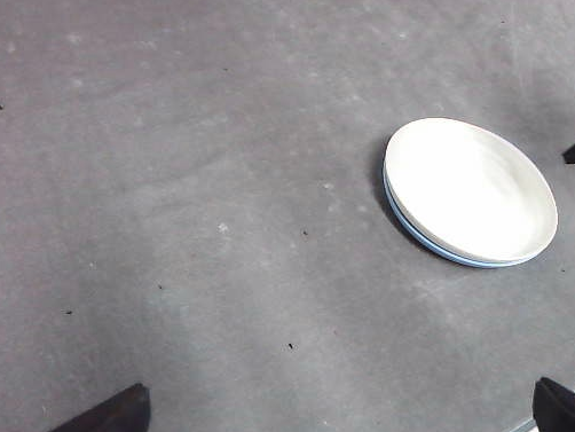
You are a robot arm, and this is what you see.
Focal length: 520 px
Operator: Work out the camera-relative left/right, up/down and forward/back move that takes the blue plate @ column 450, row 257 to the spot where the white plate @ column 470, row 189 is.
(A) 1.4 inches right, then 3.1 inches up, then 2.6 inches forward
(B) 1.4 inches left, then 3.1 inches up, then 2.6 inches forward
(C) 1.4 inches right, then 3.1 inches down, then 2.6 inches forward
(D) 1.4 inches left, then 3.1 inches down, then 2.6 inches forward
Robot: A
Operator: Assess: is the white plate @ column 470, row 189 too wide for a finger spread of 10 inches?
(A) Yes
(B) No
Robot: B
